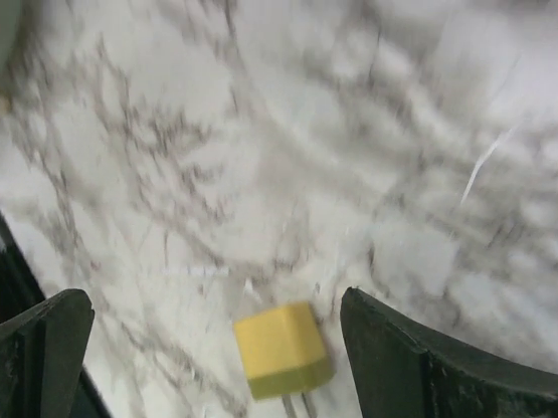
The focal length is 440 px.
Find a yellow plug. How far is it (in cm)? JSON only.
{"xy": [281, 344], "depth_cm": 22.3}
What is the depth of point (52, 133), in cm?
39.8
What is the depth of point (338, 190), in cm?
23.1
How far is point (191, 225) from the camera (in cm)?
29.4
